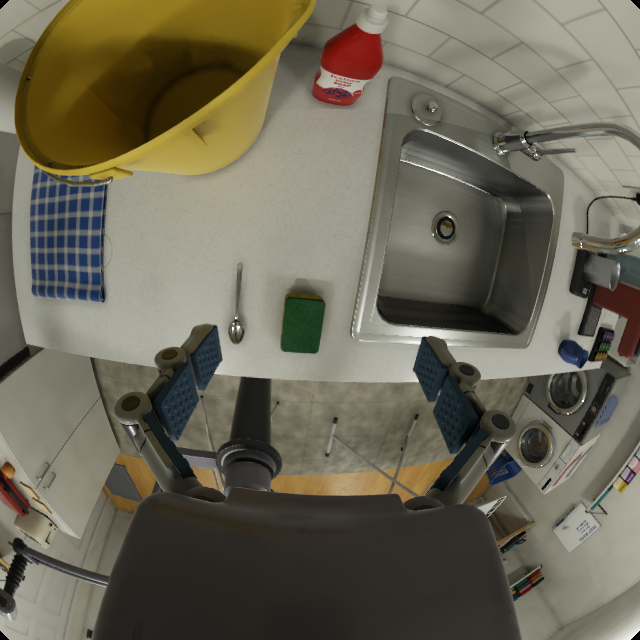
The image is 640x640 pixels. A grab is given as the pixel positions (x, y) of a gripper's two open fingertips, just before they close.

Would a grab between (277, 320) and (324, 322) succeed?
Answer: Yes

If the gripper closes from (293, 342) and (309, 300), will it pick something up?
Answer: No

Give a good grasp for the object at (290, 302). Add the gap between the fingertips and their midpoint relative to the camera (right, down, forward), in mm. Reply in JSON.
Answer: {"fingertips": [[276, 319], [325, 323]], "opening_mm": 86, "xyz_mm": [-32, 3, 456]}

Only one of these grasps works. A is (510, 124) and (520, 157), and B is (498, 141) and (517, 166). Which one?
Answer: A

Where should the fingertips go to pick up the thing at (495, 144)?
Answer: [[505, 130], [523, 156]]

